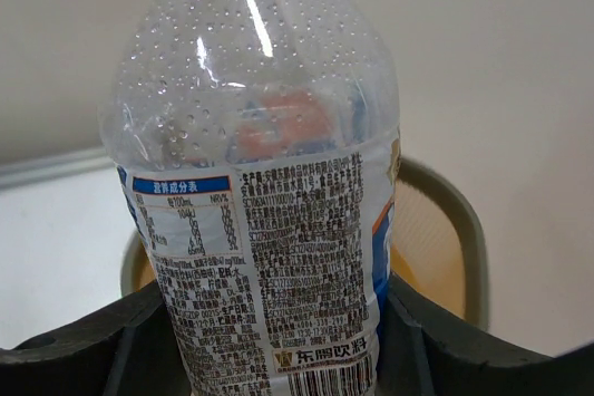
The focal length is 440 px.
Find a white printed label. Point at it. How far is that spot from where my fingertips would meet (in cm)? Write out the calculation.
Where the fingertips would meet: pixel (284, 265), depth ~ 14.9 cm
White printed label: pixel (268, 251), depth ~ 8.6 cm
Ahead = object depth - fingertip depth = 8.6 - 14.9 = -6.3 cm
Right of the fingertips ~ -0.1 cm
Down from the fingertips ~ -1.1 cm
Straight-line distance = sqrt(ahead**2 + right**2 + down**2) = sqrt((-6.3)**2 + (-0.1)**2 + (-1.1)**2) = 6.4 cm
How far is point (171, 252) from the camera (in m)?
0.086
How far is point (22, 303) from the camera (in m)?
0.551
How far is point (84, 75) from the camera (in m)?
0.676
